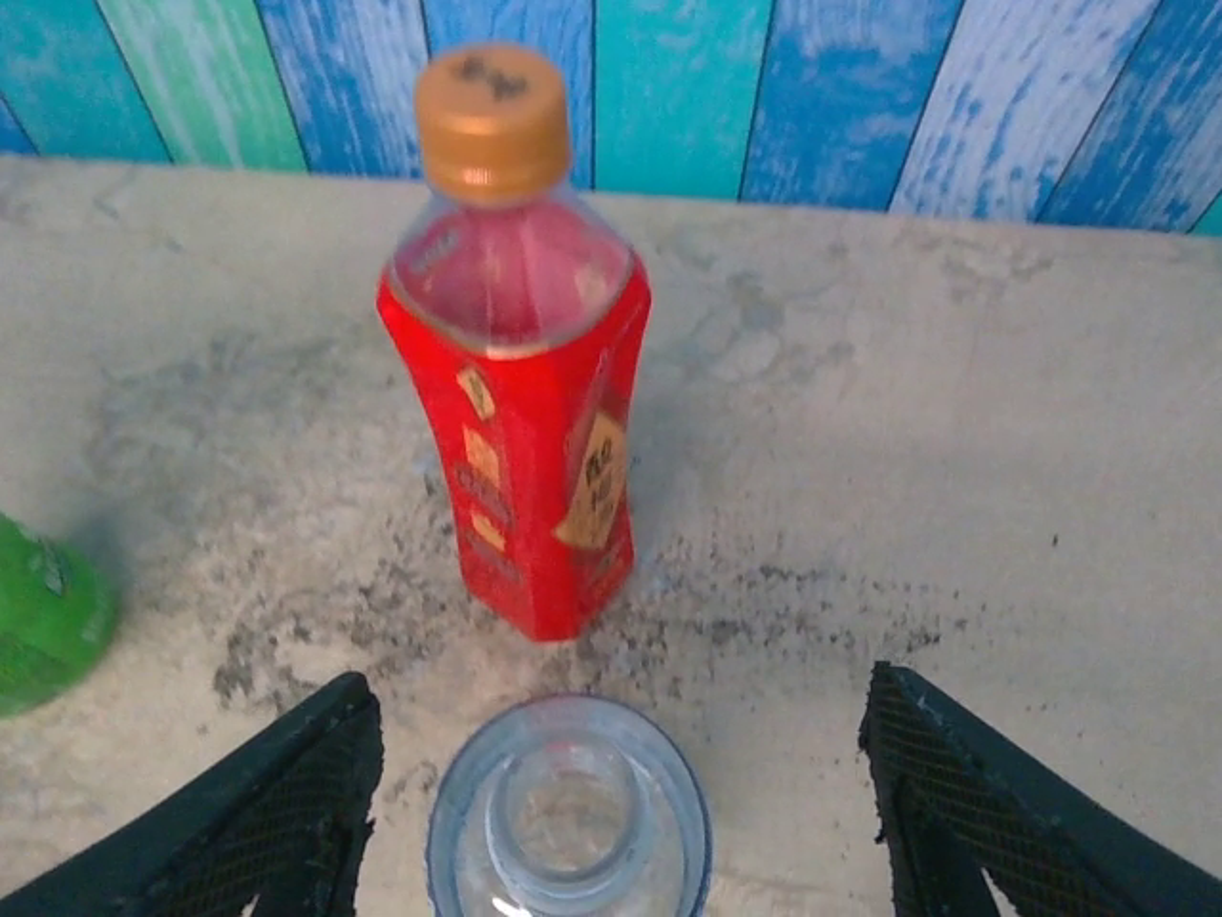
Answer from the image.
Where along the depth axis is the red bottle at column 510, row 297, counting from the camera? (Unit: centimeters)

About 16.5 centimeters.

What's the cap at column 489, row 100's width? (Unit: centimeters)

About 2.8 centimeters.

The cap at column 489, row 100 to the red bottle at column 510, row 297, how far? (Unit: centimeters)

About 4.0 centimeters.

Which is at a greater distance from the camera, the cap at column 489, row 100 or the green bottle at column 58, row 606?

The green bottle.

